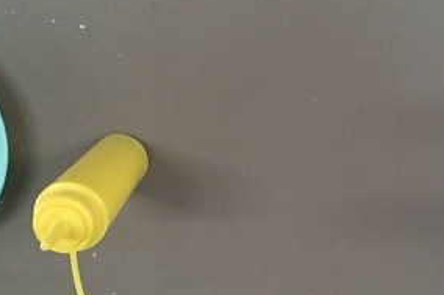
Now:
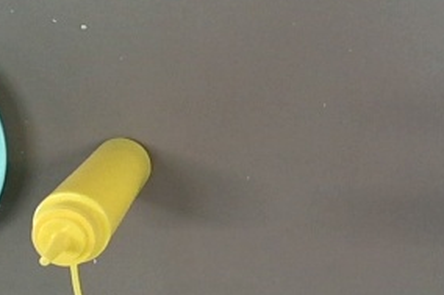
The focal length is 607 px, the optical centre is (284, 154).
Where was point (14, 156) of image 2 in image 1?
[16, 152]
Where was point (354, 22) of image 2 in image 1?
[343, 19]
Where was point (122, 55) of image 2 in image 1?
[120, 53]
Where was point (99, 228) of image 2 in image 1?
[97, 217]
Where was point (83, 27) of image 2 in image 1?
[82, 27]
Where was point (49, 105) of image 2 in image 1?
[49, 103]
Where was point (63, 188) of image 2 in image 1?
[63, 178]
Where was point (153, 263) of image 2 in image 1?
[151, 256]
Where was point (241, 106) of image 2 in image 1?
[235, 102]
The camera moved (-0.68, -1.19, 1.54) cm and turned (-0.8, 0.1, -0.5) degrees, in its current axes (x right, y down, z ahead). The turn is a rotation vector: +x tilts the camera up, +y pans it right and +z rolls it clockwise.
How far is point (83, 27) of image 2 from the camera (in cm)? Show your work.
Match in image 1: (82, 27)
Lens distortion: small
Without the rotation = (82, 27) rotated by (0.8, -0.1, 0.5) degrees = (81, 16)
Disparity in y = 16 − 27 = -11 px
Pixels from centre = 16 − 154 = -138 px
Depth = (focal length × move down − pixels from centre × move ahead) / disparity = (607 × (-1.19) − (-138) × 1.54) / (-11) = (-722.33 − (-212.52)) / (-11) = -509.81 / (-11) = 46.3 cm
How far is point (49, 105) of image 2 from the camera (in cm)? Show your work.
Match in image 1: (49, 103)
Lens distortion: small
Without the rotation = (49, 103) rotated by (0.8, -0.1, 0.5) degrees = (48, 92)
Disparity in y = 92 − 105 = -13 px
Pixels from centre = 92 − 154 = -62 px
Depth = (focal length × move down − pixels from centre × move ahead) / disparity = (607 × (-1.19) − (-62) × 1.54) / (-13) = (-722.33 − (-95.48)) / (-13) = -626.85 / (-13) = 48.2 cm
